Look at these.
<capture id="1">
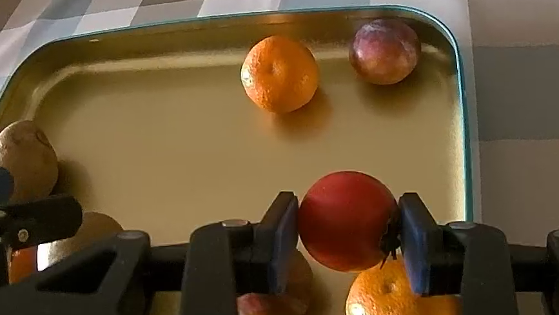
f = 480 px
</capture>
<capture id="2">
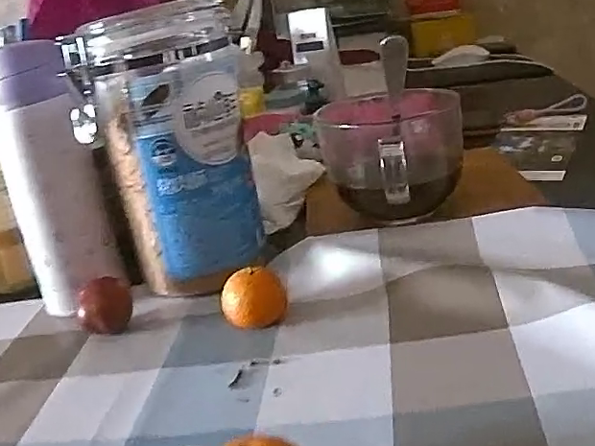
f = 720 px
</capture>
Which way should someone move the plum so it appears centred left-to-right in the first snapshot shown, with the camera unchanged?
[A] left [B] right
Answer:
A
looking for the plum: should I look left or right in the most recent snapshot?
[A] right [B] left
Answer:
B
